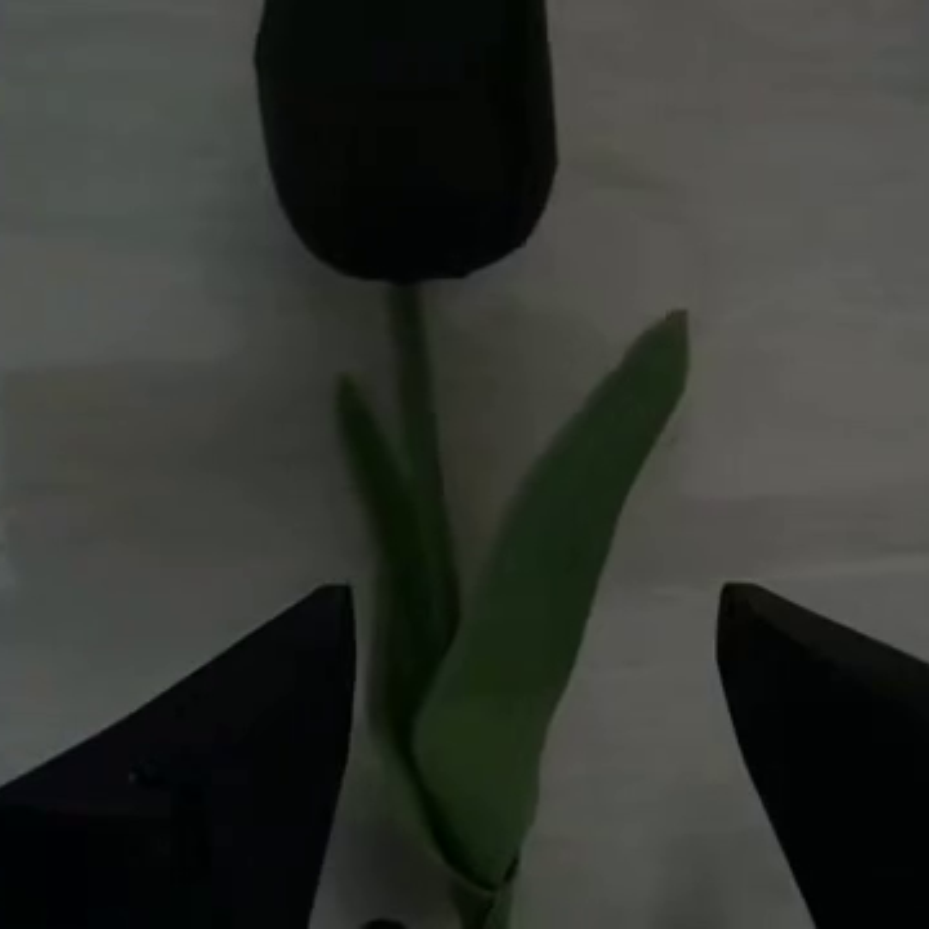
* **the dark tulip at pixel (x=406, y=130) gripper-relative location:** 0.7 inches to the left; 2.3 inches up; 0.3 inches forward.
